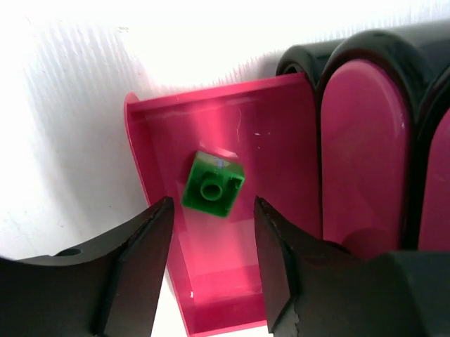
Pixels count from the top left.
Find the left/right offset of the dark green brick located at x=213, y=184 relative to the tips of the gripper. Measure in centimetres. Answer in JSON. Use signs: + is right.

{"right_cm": -0.1}

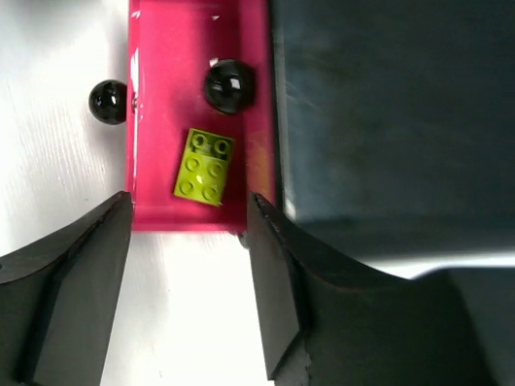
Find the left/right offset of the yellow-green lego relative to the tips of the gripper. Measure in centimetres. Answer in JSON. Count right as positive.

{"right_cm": 0.6}

